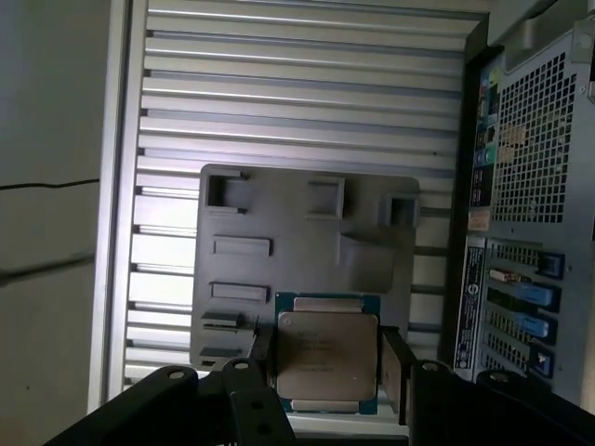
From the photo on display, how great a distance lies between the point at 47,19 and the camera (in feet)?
3.90

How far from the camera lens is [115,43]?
36.8 centimetres

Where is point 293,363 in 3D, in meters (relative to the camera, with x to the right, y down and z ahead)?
(-0.002, 0.058, 0.157)

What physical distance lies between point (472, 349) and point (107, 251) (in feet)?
1.23

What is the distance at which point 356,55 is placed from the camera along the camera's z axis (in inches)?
14.37

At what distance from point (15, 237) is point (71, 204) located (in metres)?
0.21

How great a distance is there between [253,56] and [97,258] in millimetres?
260

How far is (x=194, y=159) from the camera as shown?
371mm

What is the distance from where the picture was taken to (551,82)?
0.24m

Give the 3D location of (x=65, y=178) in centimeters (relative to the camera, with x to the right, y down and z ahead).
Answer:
(-77.0, -16.1, 120.4)

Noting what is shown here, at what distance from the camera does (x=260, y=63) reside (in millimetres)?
367

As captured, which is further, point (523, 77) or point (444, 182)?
point (444, 182)

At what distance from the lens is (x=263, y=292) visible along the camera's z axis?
358 millimetres

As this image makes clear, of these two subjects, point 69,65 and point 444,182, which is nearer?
point 444,182

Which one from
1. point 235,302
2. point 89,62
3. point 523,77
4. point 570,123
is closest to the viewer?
point 570,123

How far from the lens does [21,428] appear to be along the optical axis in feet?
4.11

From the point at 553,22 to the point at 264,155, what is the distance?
25.0 cm

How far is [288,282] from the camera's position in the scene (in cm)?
36.8

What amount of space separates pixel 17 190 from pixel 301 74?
1.25 metres

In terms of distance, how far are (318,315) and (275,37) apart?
0.31 m

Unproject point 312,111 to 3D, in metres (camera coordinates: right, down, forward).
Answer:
(0.014, -0.116, 0.368)

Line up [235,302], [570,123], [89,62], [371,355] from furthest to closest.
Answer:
[89,62] > [235,302] > [570,123] > [371,355]

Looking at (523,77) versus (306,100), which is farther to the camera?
(306,100)
